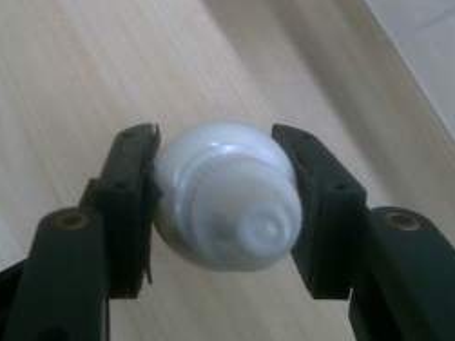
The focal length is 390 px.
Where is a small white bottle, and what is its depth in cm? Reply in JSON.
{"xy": [227, 216], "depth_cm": 7.1}
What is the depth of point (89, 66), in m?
0.149
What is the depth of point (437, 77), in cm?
15.6
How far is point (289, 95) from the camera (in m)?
0.152
